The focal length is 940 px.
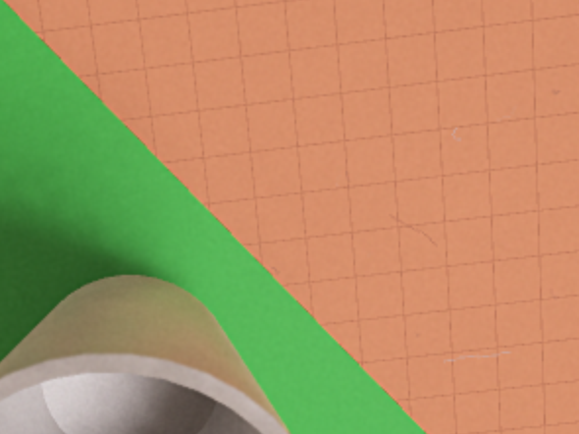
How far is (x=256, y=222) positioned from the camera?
0.735ft

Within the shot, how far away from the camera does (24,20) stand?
0.208m

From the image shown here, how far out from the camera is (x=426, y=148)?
22.6 centimetres

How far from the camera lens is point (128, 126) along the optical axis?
21.6 centimetres

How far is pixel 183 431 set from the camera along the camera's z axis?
0.227m

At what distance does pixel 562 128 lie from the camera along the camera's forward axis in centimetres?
22.9

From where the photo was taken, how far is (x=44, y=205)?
0.216m

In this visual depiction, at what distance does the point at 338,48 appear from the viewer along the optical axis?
0.716ft
